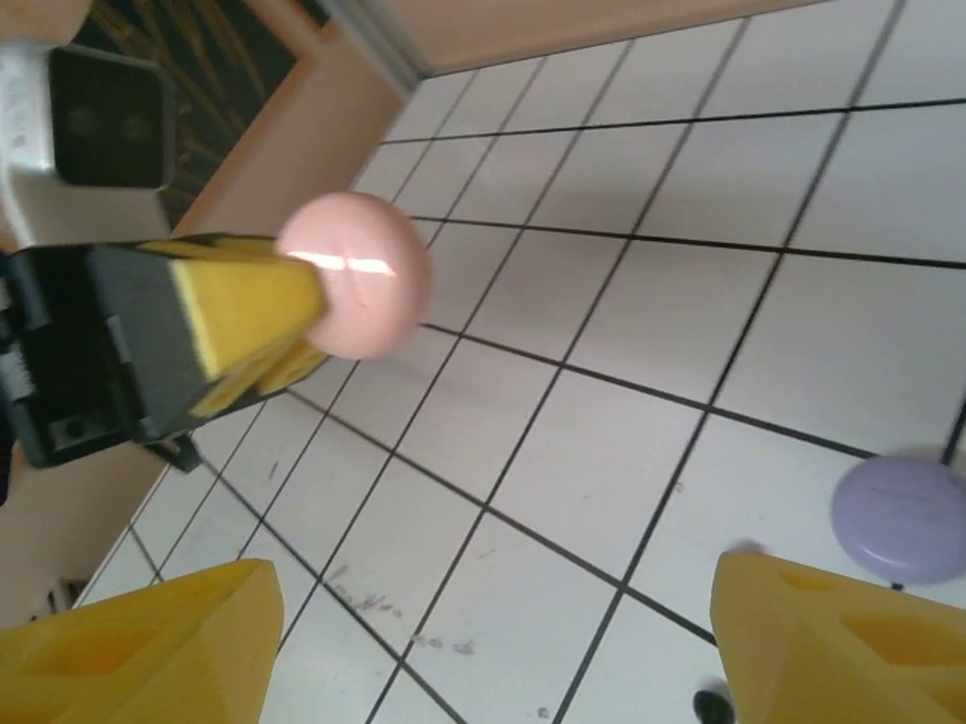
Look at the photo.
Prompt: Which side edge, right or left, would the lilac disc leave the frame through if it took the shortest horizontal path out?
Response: right

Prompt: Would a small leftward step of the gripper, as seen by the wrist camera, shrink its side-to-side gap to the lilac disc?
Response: no

